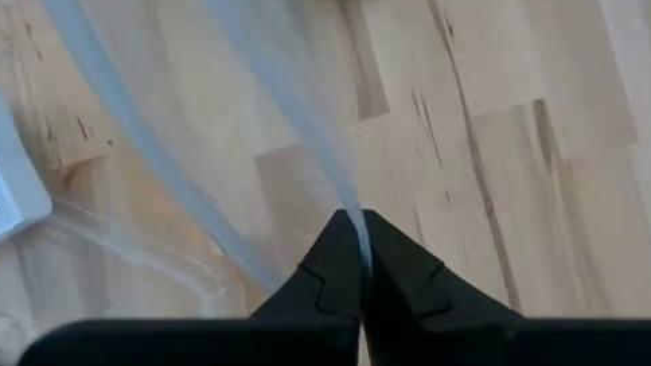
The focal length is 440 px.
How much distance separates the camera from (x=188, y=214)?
27.2 centimetres

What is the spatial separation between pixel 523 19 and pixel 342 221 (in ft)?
0.718

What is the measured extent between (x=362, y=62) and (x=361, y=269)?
20.4 centimetres

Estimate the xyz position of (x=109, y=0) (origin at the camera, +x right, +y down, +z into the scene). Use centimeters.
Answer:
(-13.9, -11.7, 27.1)

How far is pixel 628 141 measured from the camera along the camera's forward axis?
0.252 meters

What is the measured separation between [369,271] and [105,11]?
0.889ft

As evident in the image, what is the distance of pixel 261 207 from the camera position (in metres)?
0.269

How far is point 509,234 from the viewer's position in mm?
258

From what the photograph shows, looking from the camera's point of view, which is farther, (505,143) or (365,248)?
(505,143)

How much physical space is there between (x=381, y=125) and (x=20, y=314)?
26.2 centimetres

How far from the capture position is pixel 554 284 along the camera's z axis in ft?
0.844

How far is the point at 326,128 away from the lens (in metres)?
0.264

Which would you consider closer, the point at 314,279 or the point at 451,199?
the point at 314,279

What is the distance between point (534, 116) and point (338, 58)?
12.0 centimetres

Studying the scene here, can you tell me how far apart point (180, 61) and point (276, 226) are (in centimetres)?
11.9

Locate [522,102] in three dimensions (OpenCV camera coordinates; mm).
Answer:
(115, -47, 255)

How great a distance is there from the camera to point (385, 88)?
0.856 ft

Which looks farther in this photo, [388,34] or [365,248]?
[388,34]

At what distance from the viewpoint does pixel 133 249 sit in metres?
0.275

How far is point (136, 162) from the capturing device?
0.274 meters

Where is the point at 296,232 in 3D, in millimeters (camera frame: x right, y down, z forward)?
(-18, 30, 268)
